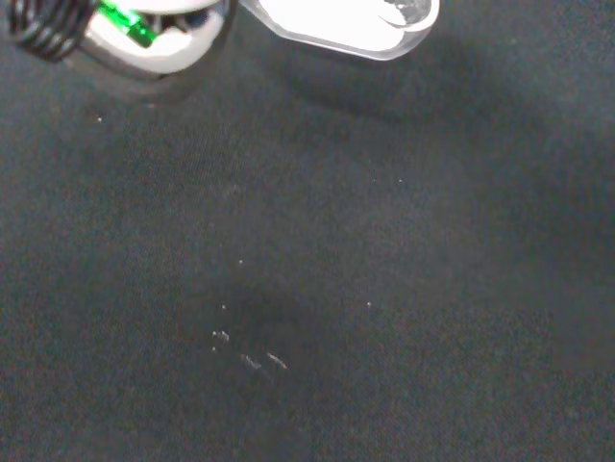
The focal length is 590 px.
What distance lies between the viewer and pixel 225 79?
7.21 inches

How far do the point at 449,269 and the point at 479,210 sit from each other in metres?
0.022

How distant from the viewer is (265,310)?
154mm

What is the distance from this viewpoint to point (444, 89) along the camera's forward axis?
19.0cm

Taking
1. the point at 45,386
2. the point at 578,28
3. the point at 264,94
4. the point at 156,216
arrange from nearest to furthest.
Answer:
the point at 45,386 → the point at 156,216 → the point at 264,94 → the point at 578,28

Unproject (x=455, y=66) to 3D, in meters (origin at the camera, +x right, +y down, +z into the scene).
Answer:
(0.048, -0.054, 0.194)

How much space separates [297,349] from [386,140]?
0.071 m

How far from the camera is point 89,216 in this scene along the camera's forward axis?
160 millimetres

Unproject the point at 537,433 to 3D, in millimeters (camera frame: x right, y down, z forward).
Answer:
(57, 50, 148)

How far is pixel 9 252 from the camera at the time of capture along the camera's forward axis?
15.4 centimetres

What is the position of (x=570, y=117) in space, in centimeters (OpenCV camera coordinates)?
(8.3, -3.7, 19.0)

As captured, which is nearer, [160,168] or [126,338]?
[126,338]

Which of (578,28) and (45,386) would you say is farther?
(578,28)

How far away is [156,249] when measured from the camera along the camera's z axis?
15.8cm

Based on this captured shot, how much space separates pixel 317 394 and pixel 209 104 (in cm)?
9.1

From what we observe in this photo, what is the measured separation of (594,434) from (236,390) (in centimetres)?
9.1

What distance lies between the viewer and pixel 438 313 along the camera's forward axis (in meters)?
0.158

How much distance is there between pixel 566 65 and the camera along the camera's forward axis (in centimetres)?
19.9

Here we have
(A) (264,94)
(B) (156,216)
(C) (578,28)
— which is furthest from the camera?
(C) (578,28)

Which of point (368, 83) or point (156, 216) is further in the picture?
point (368, 83)

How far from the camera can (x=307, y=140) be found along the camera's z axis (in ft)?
0.581

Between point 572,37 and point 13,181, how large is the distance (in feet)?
0.605
